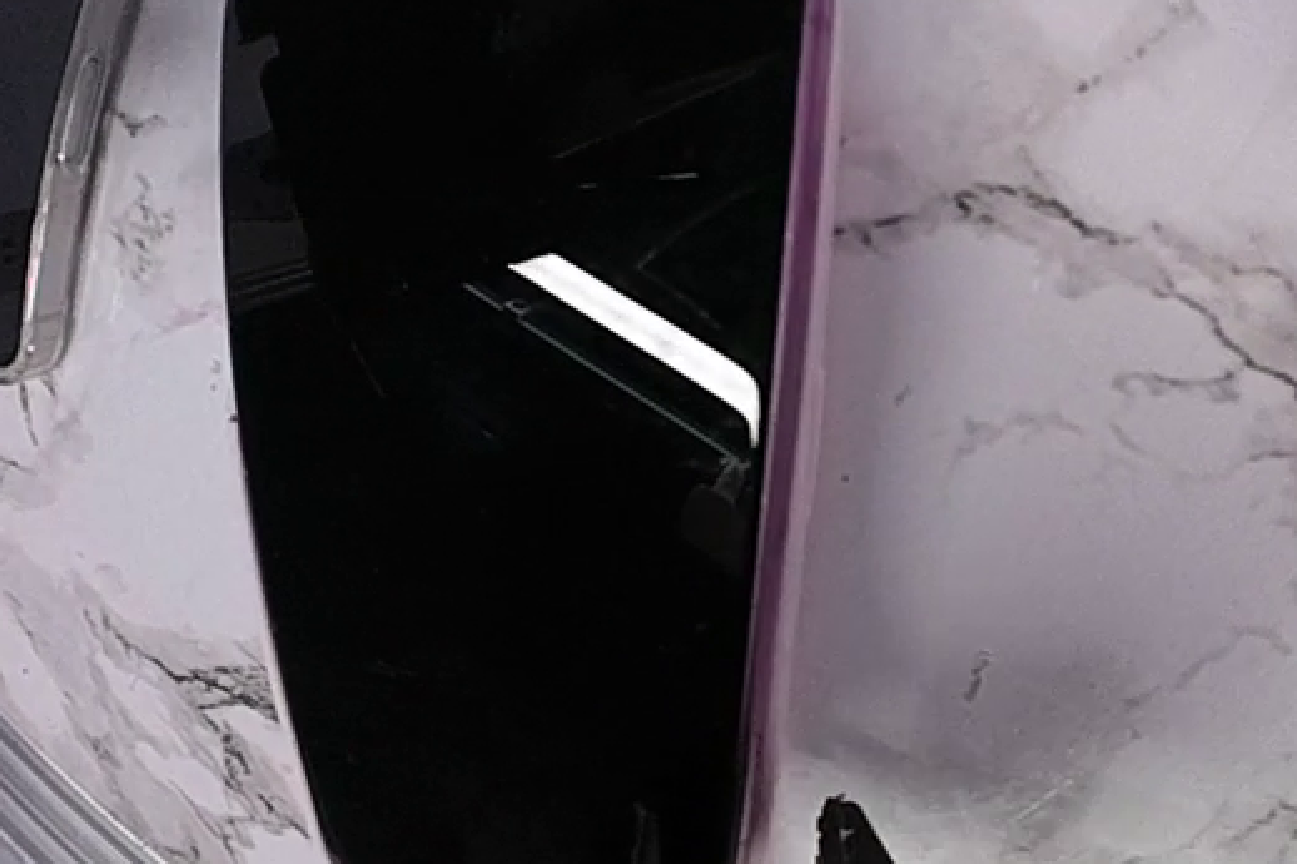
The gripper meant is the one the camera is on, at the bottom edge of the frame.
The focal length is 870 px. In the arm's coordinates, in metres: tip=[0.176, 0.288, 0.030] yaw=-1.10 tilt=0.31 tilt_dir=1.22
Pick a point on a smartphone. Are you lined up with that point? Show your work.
Smartphone: pixel (529, 103)
Where the gripper would land: (744, 826)
Gap right in the picture ≈ -0.020 m
Gap up in the picture ≈ 0.083 m
Picture right, in the arm's axes = (cos(yaw), sin(yaw)) = (cos(-1.10), sin(-1.10)) = (0.454, -0.891)
Picture up, in the arm's axes = (-sin(yaw), cos(yaw)) = (0.891, 0.454)
Move = gap right * picture right + gap up * picture up = -0.020 * (0.454, -0.891) + 0.083 * (0.891, 0.454) = (0.065, 0.056) m
Target = tip + move = (0.176, 0.288) + (0.065, 0.056) = (0.241, 0.344) m
Length of the move = sqrt(0.065^2 + 0.056^2) = 0.086 m
Lined up (within 0.02 m)? 0.086 >= 0.02, so no
